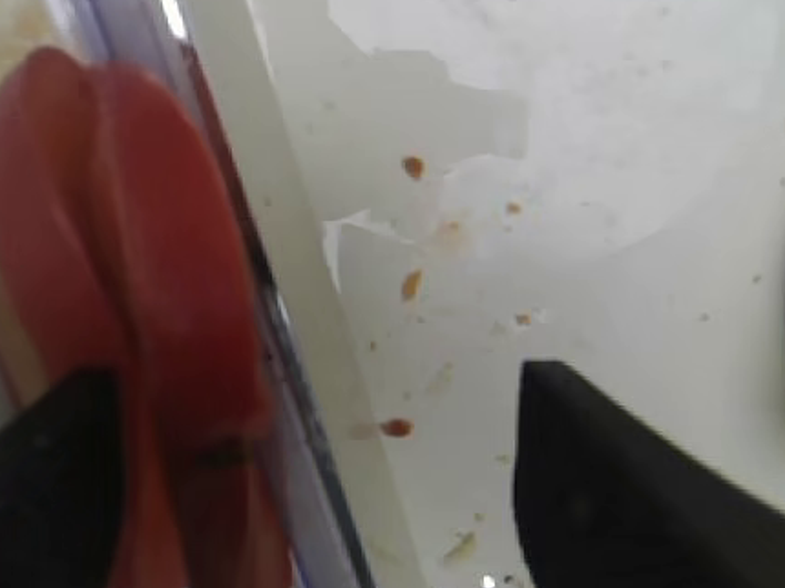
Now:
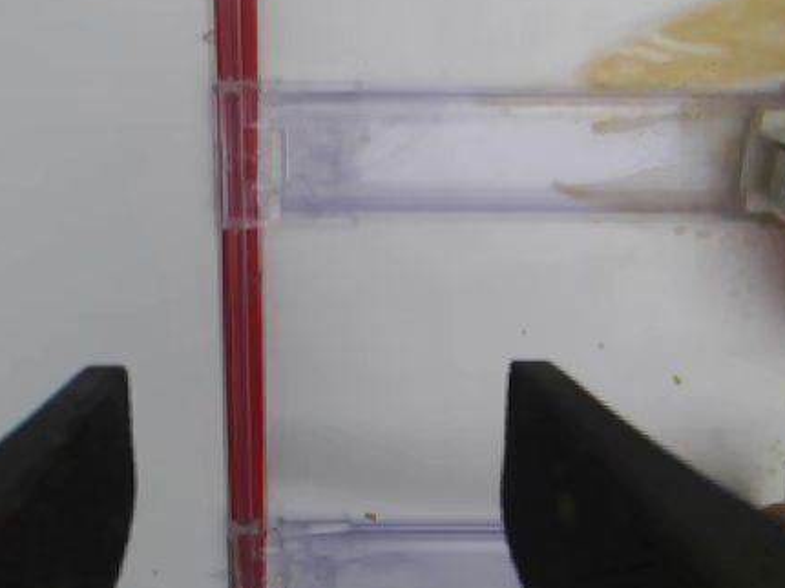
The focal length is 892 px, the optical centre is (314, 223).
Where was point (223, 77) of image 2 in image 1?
out of view
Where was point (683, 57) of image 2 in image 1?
out of view
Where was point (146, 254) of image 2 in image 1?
out of view
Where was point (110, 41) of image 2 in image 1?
out of view
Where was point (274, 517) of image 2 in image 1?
out of view
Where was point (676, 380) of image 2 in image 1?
hidden
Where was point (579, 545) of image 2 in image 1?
on the gripper
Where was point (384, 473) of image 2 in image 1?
out of view
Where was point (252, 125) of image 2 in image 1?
out of view
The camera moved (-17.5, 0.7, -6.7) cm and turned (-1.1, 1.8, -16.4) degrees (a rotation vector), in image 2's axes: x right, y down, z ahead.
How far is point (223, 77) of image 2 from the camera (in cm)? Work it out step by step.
Match in image 1: out of view, so can't triangulate
Estimated depth ≈ 22.5 cm
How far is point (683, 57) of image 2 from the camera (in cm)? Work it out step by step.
Match in image 1: out of view, so can't triangulate
Estimated depth ≈ 22.2 cm
